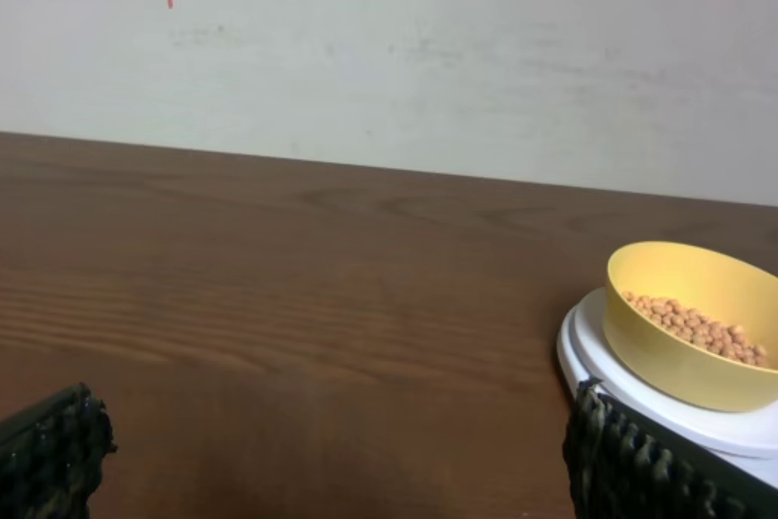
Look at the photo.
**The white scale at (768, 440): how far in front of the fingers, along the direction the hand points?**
12.0 centimeters

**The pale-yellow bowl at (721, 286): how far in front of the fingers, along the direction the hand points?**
21.0 centimeters

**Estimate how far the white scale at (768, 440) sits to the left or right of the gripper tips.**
23.0 centimeters to the right

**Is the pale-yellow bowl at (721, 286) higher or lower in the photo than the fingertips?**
higher

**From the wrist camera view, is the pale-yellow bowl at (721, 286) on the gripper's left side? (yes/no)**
no

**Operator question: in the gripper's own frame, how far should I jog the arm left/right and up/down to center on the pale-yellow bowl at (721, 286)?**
25.2 centimeters to the right, then 9.4 centimeters down

